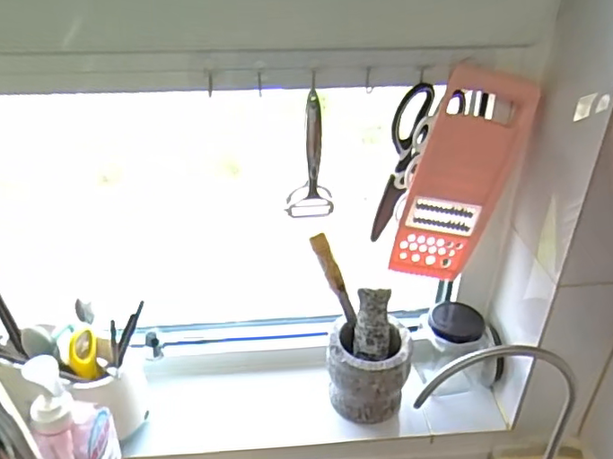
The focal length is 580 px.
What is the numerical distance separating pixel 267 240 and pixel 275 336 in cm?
24.7

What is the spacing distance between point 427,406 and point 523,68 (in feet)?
1.469

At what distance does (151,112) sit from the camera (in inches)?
39.43

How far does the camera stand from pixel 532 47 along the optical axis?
0.608 m

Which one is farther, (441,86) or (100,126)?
(100,126)

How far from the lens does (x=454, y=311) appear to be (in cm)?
78.9

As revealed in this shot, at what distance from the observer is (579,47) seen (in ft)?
1.935

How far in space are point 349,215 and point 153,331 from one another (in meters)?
0.345

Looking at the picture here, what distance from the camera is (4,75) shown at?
80.4 cm

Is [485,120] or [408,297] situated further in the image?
[408,297]

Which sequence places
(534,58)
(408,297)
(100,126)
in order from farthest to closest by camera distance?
1. (100,126)
2. (408,297)
3. (534,58)

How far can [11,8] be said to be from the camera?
2.495 ft

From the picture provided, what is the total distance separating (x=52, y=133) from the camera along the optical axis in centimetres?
94.8

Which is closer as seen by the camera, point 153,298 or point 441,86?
point 441,86

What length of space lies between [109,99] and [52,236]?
0.822 feet

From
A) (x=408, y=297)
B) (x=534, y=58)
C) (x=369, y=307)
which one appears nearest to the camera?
(x=534, y=58)

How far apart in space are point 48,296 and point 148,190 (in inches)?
9.44

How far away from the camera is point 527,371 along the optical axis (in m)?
0.685

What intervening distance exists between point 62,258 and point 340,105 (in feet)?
1.607

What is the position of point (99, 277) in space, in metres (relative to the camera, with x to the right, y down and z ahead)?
(-0.332, 0.077, 0.920)

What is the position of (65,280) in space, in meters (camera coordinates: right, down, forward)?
(-0.375, 0.079, 0.893)

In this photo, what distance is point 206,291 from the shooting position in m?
1.001

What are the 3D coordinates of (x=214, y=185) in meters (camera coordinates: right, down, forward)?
(-0.164, -0.080, 1.031)
